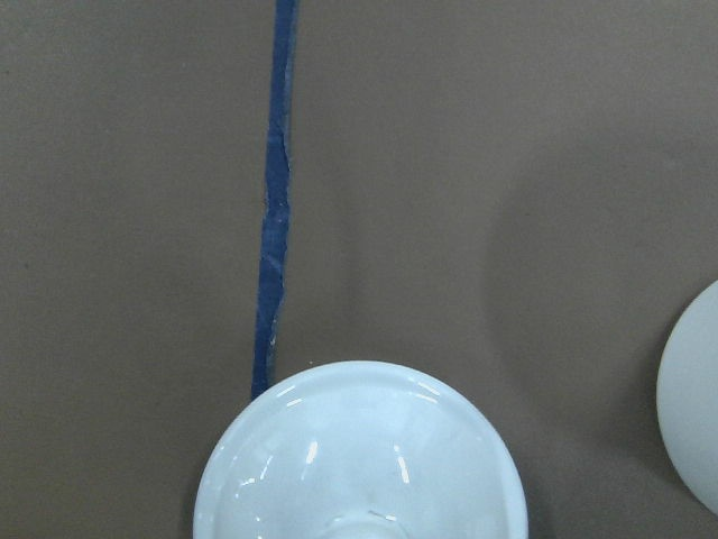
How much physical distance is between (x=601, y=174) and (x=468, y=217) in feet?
0.165

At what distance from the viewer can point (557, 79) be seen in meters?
0.187

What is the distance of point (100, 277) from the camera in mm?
184

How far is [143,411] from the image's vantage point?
0.183m

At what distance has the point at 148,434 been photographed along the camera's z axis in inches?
7.18

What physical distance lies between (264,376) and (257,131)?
0.087 meters

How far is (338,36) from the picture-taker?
0.614 ft

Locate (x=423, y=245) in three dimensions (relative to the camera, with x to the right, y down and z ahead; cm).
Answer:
(2.3, -1.0, 18.5)

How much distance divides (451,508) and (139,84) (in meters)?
0.180

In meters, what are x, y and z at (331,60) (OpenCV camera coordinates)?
(-0.010, -0.076, 0.187)

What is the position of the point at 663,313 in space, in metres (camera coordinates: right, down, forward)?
(0.108, 0.015, 0.185)

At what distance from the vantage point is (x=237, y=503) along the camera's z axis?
166 mm

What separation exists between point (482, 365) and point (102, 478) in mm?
139

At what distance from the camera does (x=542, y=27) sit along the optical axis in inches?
7.39

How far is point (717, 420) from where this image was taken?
167 mm

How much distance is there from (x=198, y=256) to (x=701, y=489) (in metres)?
0.188

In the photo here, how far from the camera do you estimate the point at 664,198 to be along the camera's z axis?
186 millimetres

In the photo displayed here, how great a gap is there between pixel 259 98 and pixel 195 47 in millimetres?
29
